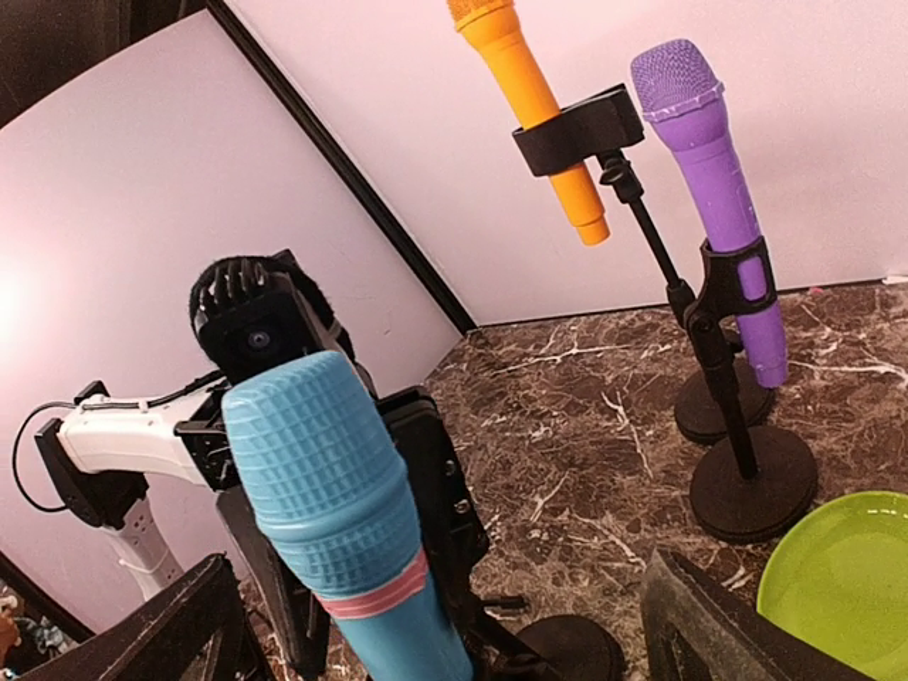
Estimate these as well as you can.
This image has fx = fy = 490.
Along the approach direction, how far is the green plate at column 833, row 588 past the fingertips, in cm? 6.9 cm.
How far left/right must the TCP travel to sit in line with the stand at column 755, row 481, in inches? Right: 10.0 in.
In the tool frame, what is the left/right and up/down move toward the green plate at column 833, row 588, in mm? Right: 264 mm and down: 159 mm.
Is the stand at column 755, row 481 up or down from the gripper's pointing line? Down.
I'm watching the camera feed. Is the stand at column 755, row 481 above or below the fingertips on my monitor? Above.
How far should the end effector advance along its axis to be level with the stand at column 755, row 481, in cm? 18.4 cm.
